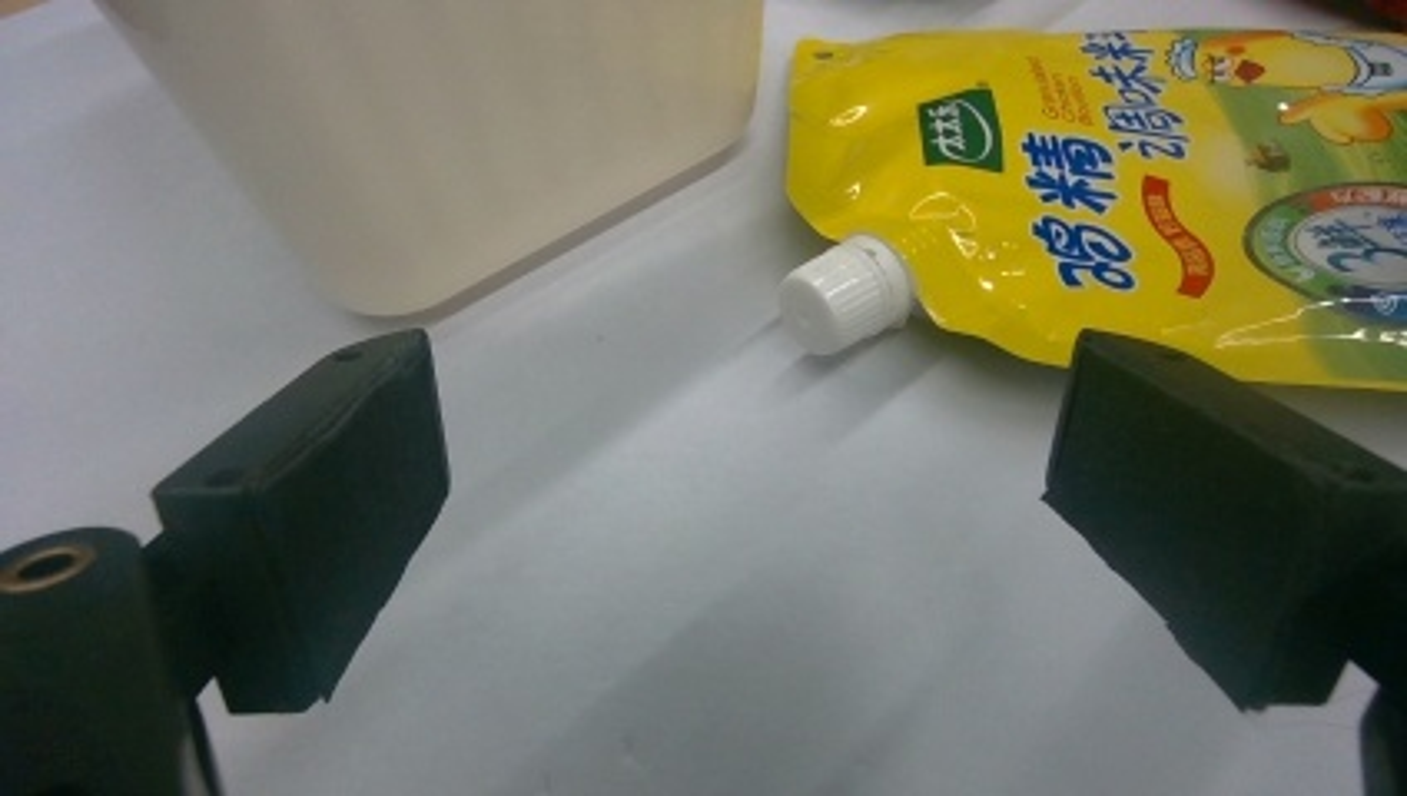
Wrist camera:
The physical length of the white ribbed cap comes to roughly 27 millimetres.
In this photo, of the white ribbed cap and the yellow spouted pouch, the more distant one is the yellow spouted pouch.
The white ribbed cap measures 19 millimetres across.
